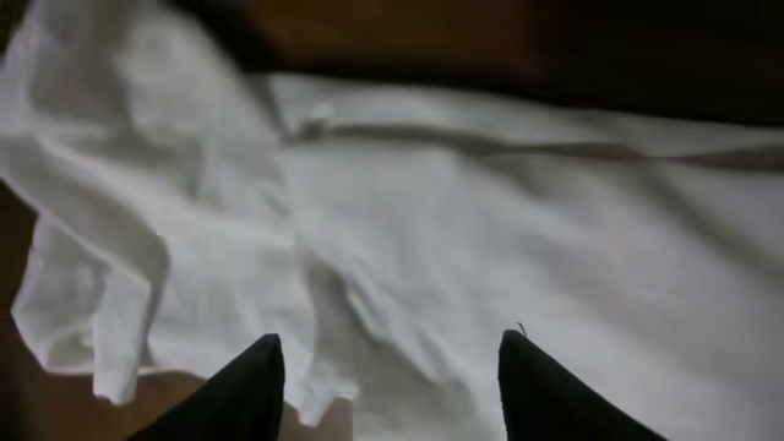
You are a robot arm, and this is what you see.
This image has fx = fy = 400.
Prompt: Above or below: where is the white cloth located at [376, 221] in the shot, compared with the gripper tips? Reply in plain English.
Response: The white cloth located at [376, 221] appears above the gripper tips in the shot.

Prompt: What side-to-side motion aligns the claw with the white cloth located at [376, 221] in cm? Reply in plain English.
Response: Best guess: 0.7 cm left.

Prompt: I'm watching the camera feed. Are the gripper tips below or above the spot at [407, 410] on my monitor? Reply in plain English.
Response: The gripper tips appear above the spot at [407, 410] in the 2D image.

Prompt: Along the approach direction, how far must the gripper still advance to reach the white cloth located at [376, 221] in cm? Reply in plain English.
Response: 11.8 cm in the pointing direction.

